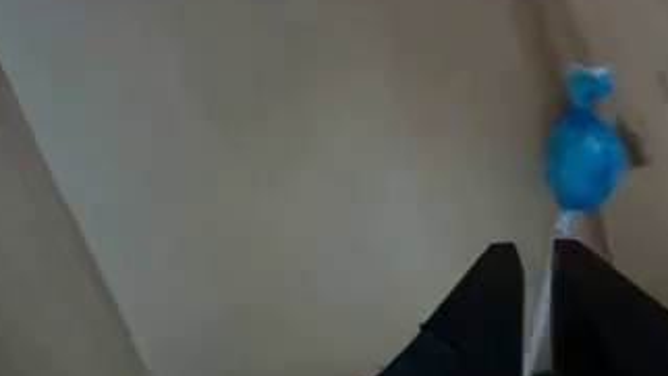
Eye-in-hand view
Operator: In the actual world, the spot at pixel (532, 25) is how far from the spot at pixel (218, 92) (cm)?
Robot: 8.3 cm.
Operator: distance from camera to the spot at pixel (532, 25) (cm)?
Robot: 16.5 cm.
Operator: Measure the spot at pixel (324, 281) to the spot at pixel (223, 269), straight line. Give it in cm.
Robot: 2.8 cm.
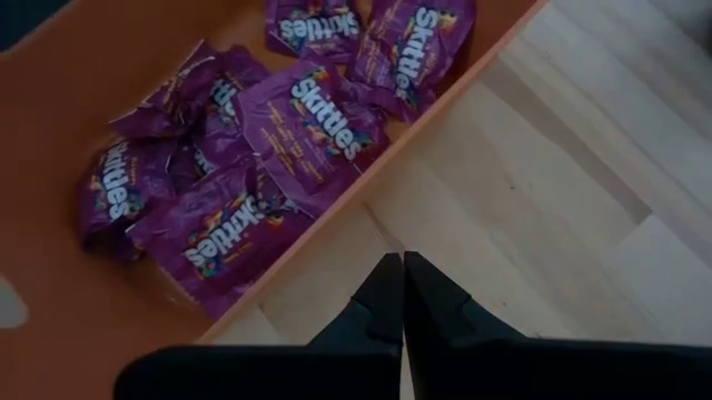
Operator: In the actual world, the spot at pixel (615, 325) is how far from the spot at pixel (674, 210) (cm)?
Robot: 8.3 cm.
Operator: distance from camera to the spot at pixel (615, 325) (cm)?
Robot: 21.1 cm.
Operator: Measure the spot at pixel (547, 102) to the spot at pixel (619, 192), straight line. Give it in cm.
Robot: 7.4 cm.
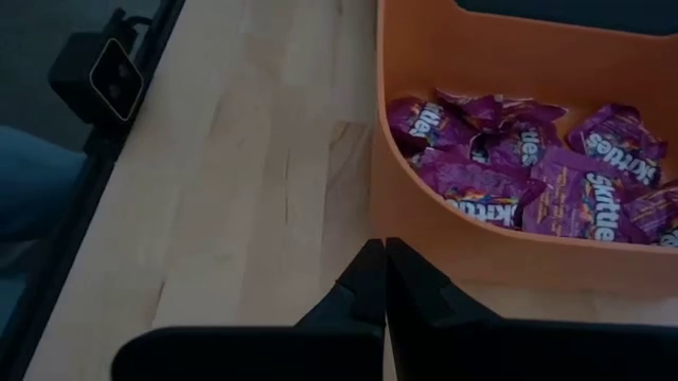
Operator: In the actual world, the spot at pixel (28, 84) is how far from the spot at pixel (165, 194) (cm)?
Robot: 146.1 cm.
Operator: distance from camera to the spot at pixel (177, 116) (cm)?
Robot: 26.3 cm.
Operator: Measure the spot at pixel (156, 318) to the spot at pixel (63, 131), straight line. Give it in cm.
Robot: 127.8 cm.
